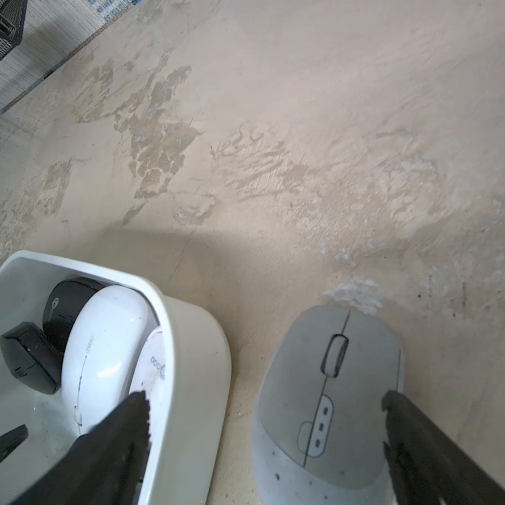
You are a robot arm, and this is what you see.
### Looking down the gripper's axis, how far ahead of the tips is the glossy white mouse at [114, 325]?
Roughly 97 mm.

### Guess how far the grey mouse at [319, 435] is from the lens.
Roughly 117 mm.

### Relative to the hand, does the glossy white mouse at [114, 325] fall on the left or right?
Left.

### In the image, to point at the grey mouse at [319, 435], up or down for the end effector?
Down.

### What's the left-right separation from the fingertips to the grey mouse at [319, 435]?
Right by 22 mm.

